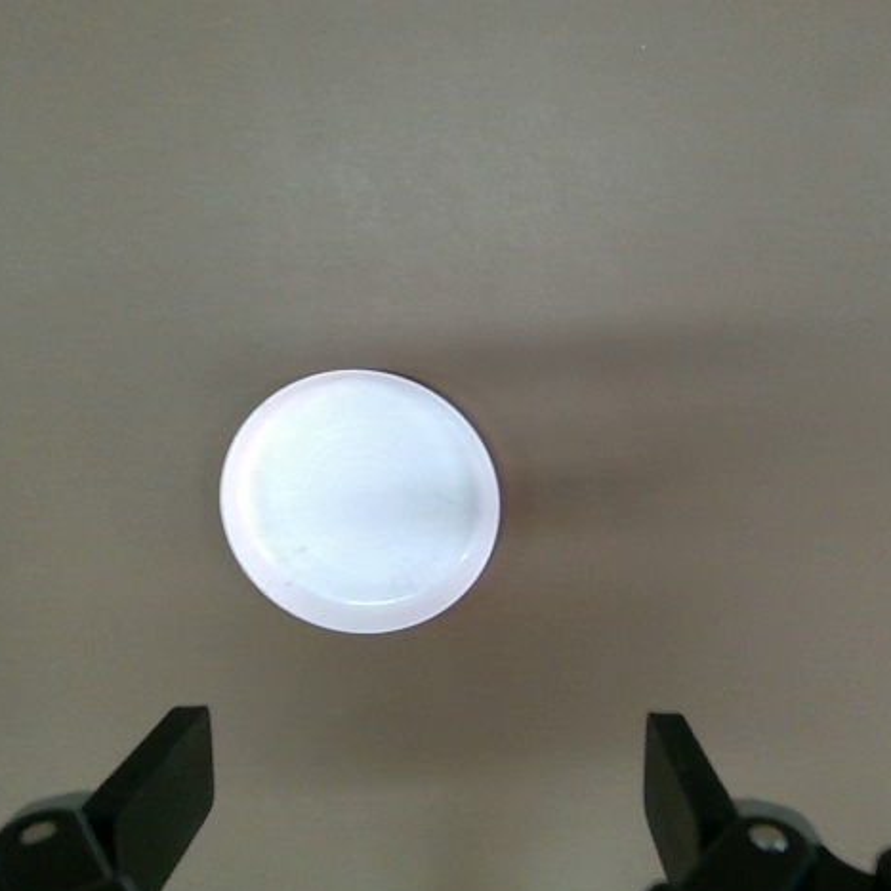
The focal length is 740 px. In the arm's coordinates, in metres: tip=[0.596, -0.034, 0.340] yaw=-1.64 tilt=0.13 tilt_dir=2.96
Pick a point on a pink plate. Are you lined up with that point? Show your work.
Pink plate: at (359, 500)
Spot straight below the gripper: (468, 433)
Offset right in the picture ≈ -0.076 m
Offset up in the picture ≈ -0.049 m
Picture right, in the arm's axes = (cos(yaw), sin(yaw)) = (cos(-1.64), sin(-1.64)) = (-0.069, -0.998)
Picture up, in the arm's axes = (-sin(yaw), cos(yaw)) = (0.998, -0.069)
Move = offset right × picture right + offset up × picture up = -0.076 × (-0.069, -0.998) + (-0.049) × (0.998, -0.069) = (-0.044, 0.079) m
Target = tip + move = (0.596, -0.034) + (-0.044, 0.079) = (0.552, 0.045) m
Distance to move = √((-0.044)² + 0.079²) = 0.090 m
Lined up (within 0.02 m)? 0.090 ≥ 0.02, so no
